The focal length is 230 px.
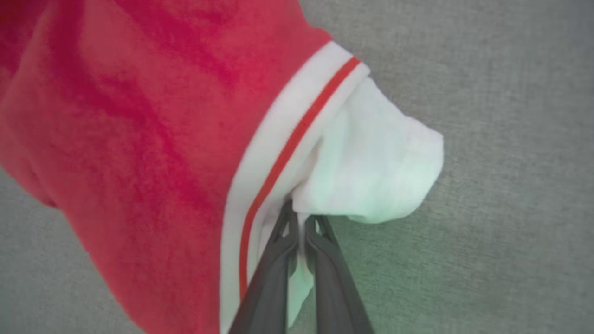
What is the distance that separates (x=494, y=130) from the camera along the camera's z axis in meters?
0.11

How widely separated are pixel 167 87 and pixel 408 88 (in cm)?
12.7

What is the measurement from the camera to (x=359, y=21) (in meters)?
0.13

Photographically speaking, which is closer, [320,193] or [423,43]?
[320,193]

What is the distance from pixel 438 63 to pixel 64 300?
0.848ft

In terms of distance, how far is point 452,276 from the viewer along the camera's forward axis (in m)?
0.11

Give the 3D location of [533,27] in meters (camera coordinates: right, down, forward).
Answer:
(0.131, -0.077, 0.120)

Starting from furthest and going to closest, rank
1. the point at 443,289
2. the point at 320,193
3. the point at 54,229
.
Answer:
1. the point at 54,229
2. the point at 443,289
3. the point at 320,193

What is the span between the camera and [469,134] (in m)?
0.11

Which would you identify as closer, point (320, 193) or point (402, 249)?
point (320, 193)

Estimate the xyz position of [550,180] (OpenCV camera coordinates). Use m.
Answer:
(0.125, 0.007, 0.108)

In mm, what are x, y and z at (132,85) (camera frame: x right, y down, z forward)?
(-93, -46, 130)

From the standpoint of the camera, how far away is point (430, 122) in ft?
0.38

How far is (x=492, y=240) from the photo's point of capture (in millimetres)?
108

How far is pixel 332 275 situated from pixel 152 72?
0.448 feet

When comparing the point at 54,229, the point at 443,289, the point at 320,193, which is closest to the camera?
the point at 320,193

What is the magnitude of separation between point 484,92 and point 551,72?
0.04 meters

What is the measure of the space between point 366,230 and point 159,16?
16.2cm

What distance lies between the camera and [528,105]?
11.3cm

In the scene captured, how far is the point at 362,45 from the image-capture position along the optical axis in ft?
0.41

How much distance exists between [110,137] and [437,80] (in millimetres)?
177

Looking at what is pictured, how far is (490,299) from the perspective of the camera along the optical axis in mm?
106
